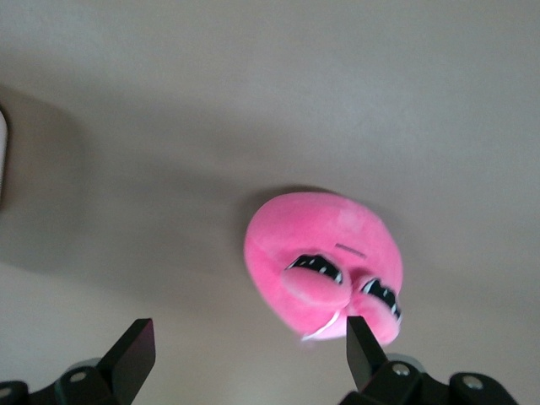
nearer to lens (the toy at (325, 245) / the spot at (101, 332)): the toy at (325, 245)
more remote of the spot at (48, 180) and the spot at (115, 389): the spot at (48, 180)
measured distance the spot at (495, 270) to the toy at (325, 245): 283 mm
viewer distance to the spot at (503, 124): 393 mm
